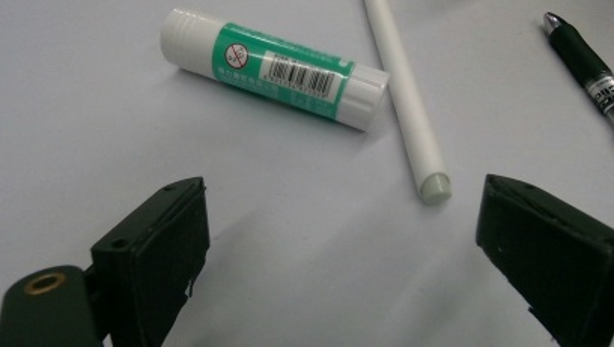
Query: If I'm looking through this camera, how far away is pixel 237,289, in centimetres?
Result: 10.5 cm
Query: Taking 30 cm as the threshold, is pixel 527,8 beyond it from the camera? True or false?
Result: false
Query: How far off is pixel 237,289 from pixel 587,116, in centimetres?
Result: 17.7 cm
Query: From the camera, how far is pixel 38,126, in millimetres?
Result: 133 mm
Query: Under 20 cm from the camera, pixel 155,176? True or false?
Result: true
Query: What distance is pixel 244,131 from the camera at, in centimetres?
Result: 13.9 cm
